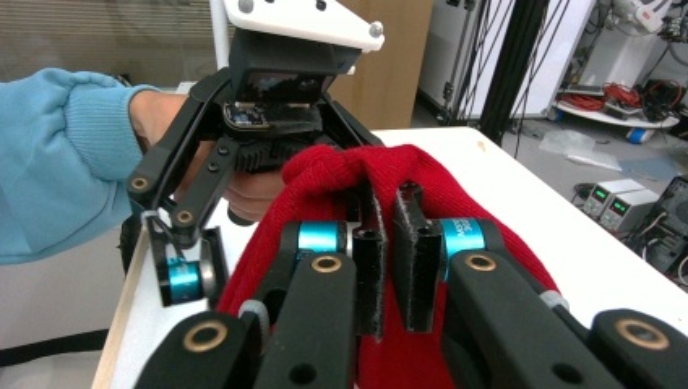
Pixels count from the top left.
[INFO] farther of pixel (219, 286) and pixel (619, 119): pixel (619, 119)
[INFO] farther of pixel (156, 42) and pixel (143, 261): pixel (156, 42)
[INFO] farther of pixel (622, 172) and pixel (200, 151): pixel (622, 172)
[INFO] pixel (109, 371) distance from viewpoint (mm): 268
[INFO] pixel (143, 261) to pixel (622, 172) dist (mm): 2474
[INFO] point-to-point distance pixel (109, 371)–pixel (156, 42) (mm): 2427
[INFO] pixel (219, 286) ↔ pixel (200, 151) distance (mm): 73
